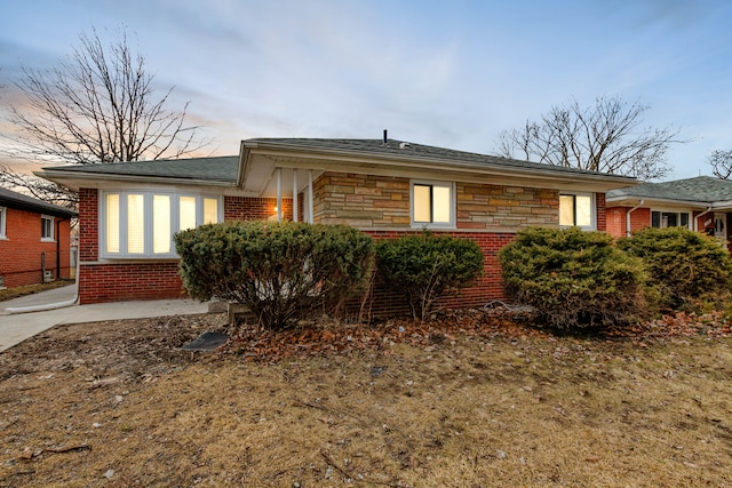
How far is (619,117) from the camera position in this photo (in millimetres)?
22641

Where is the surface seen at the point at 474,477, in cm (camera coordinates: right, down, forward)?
(65, 140, 198)

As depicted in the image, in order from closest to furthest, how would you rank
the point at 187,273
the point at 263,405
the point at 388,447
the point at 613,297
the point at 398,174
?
the point at 388,447 → the point at 263,405 → the point at 187,273 → the point at 613,297 → the point at 398,174

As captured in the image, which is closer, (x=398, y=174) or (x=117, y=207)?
(x=398, y=174)

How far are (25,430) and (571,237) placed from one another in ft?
22.4

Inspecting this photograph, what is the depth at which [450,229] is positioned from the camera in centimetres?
671

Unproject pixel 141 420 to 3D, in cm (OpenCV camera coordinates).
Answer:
(-179, 140, 262)

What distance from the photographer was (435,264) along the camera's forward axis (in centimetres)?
513

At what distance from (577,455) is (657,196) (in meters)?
14.3

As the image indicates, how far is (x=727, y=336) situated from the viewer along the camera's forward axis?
5.00 metres

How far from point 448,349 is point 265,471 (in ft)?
9.69

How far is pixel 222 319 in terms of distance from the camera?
6.12 meters

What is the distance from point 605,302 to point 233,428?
17.4 ft

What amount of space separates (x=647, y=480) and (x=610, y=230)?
12832 millimetres

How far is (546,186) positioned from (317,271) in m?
5.87

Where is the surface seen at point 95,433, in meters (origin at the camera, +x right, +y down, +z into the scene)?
(-1.99, 1.40, 2.43)

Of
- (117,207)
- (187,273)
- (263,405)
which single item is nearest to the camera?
(263,405)

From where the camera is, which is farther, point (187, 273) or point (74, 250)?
point (74, 250)

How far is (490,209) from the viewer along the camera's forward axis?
7.09 meters

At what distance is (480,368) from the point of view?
3779 mm

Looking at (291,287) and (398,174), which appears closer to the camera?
(291,287)

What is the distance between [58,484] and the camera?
1.89 metres

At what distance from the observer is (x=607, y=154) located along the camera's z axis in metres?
23.4
